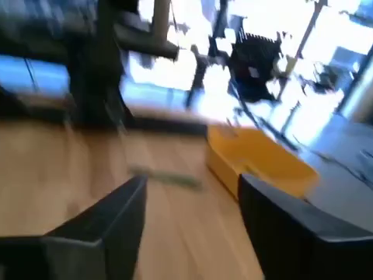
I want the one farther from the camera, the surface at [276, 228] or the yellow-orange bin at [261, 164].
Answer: The yellow-orange bin at [261, 164].
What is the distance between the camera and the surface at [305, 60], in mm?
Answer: 4125 millimeters.
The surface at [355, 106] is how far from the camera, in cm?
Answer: 463.9 centimeters.
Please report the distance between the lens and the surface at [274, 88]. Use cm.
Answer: 324.0 centimeters.
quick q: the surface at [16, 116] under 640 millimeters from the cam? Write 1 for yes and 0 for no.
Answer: 1
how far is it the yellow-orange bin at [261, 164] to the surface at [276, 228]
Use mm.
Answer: 508 millimeters.
